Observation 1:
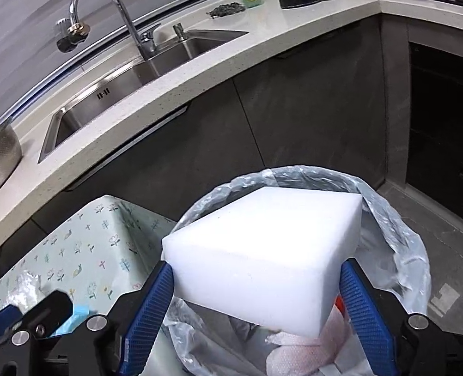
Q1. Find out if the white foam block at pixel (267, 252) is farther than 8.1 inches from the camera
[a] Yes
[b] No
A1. b

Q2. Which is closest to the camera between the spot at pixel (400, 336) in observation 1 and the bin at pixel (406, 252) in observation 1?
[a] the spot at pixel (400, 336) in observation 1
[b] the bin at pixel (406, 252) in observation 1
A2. a

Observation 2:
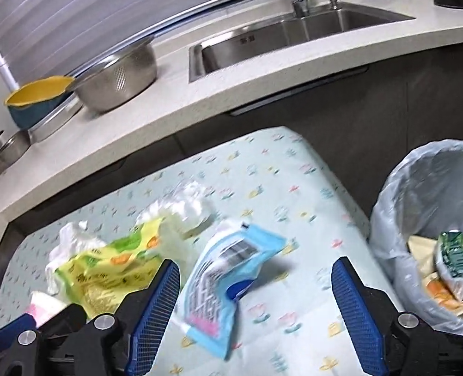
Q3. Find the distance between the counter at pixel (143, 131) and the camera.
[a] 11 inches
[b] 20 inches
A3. b

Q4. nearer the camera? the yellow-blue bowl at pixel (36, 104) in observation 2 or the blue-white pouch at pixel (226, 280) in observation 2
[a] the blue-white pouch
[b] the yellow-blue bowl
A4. a

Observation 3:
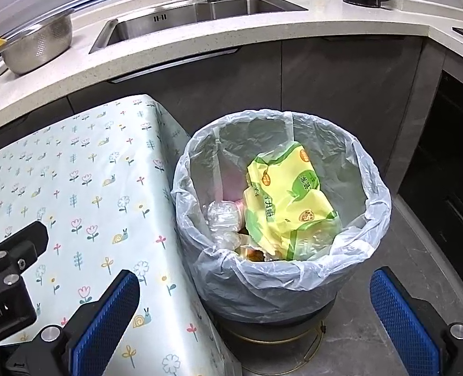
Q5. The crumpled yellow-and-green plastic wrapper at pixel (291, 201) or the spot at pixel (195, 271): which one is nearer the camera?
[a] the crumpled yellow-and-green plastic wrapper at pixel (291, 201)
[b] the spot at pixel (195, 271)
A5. b

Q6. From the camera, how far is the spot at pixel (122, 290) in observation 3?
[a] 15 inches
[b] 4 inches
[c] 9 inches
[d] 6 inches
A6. b

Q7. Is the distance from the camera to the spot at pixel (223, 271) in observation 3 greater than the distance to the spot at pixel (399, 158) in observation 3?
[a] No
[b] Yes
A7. a

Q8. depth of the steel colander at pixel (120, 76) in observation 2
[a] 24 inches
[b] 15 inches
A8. a

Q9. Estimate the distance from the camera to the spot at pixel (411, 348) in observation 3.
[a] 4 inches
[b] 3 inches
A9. b

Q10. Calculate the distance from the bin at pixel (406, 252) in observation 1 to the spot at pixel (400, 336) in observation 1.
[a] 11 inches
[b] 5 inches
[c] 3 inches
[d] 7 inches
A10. d

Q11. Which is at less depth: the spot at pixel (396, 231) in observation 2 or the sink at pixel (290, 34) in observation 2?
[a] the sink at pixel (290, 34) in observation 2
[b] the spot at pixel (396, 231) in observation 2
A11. b

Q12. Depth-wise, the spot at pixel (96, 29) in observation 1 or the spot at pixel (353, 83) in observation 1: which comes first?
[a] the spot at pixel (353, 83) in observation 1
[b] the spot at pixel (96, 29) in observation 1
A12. a

